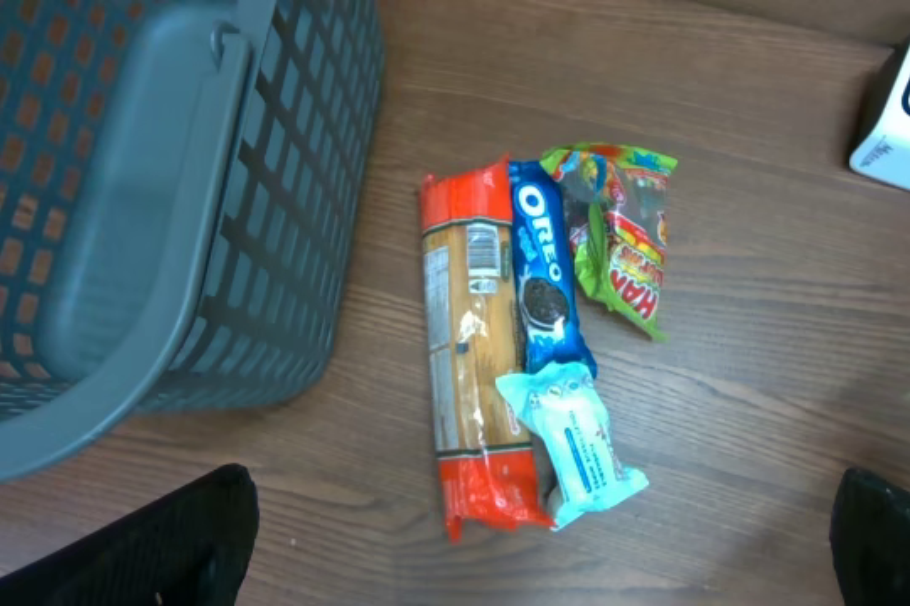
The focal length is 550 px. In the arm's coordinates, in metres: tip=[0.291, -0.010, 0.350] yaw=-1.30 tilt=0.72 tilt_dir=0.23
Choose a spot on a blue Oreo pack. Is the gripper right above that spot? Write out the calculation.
Blue Oreo pack: pixel (541, 258)
Going straight down, the gripper lands at: (516, 464)
Offset right in the image ≈ 0.017 m
Offset up in the image ≈ 0.161 m
Image right, in the arm's axes = (cos(yaw), sin(yaw)) = (cos(-1.30), sin(-1.30)) = (0.267, -0.964)
Image up, in the arm's axes = (-sin(yaw), cos(yaw)) = (0.964, 0.267)
Move = offset right * image right + offset up * image up = 0.017 * (0.267, -0.964) + 0.161 * (0.964, 0.267) = (0.160, 0.027) m
Target = tip + move = (0.291, -0.010) + (0.160, 0.027) = (0.451, 0.017) m
Distance to move = sqrt(0.160^2 + 0.027^2) = 0.162 m
Lined up (within 0.02 m)? 0.162 >= 0.02, so no
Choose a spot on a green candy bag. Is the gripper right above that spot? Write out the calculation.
Green candy bag: pixel (612, 177)
Going straight down, the gripper lands at: (516, 464)
Offset right in the image ≈ 0.069 m
Offset up in the image ≈ 0.216 m
Image right, in the arm's axes = (cos(yaw), sin(yaw)) = (cos(-1.30), sin(-1.30)) = (0.267, -0.964)
Image up, in the arm's axes = (-sin(yaw), cos(yaw)) = (0.964, 0.267)
Move = offset right * image right + offset up * image up = 0.069 * (0.267, -0.964) + 0.216 * (0.964, 0.267) = (0.227, -0.009) m
Target = tip + move = (0.291, -0.010) + (0.227, -0.009) = (0.518, -0.019) m
Distance to move = sqrt(0.227^2 + (-0.009)^2) = 0.227 m
Lined up (within 0.02 m)? 0.227 >= 0.02, so no
